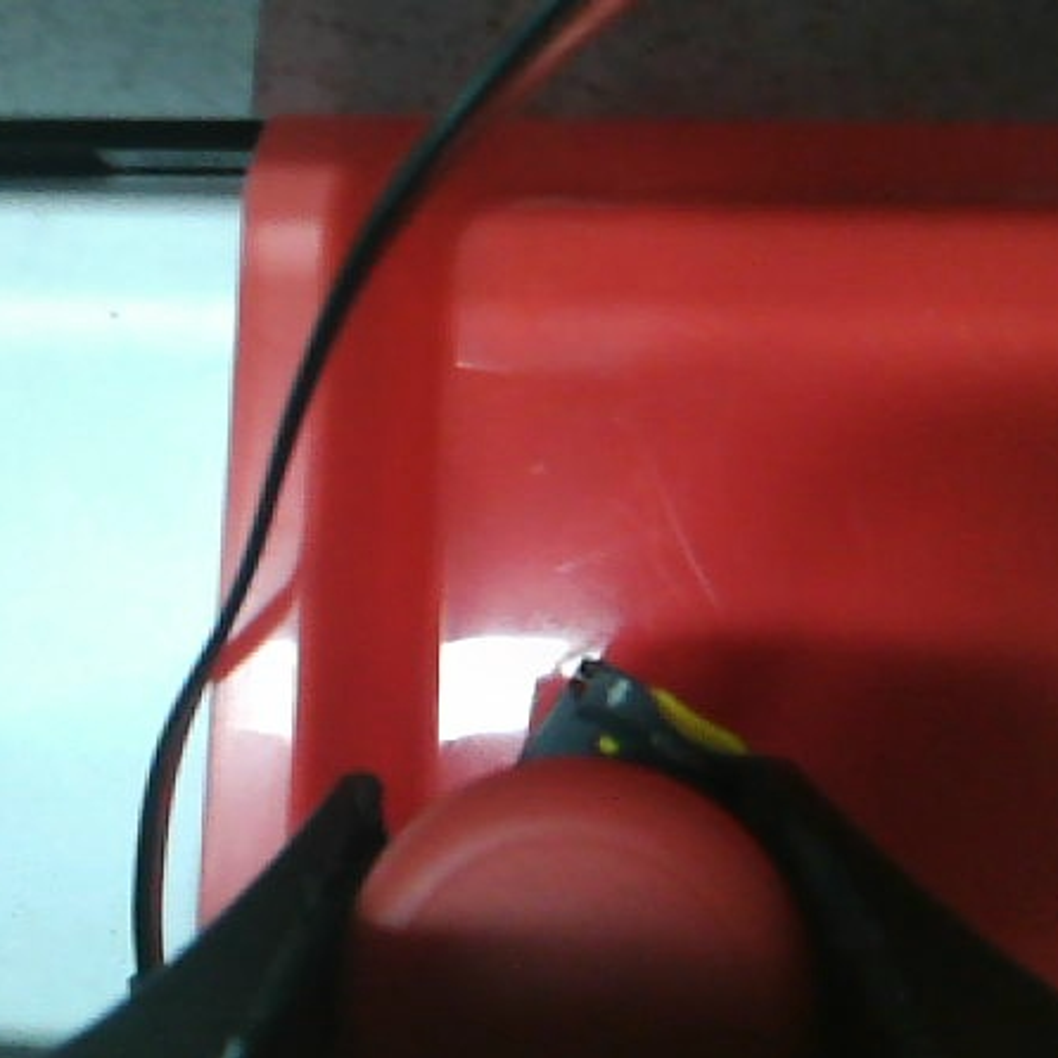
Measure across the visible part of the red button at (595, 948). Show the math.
Actual size ≈ 3.2 cm
Edge pixels: (354, 948), (802, 948)
Apparent size = 802 - 354 = 448 px
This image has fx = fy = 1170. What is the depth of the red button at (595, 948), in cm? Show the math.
Depth = focal length × actual size / apparent size = 1170 × 3.2 / 448 = 8.4 cm
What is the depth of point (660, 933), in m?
0.083
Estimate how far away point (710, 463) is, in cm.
18.2
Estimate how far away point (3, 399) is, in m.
0.196
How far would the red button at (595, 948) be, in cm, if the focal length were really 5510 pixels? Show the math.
Depth = focal length × actual size / apparent size = 5510 × 3.2 / 448 = 39.4 cm
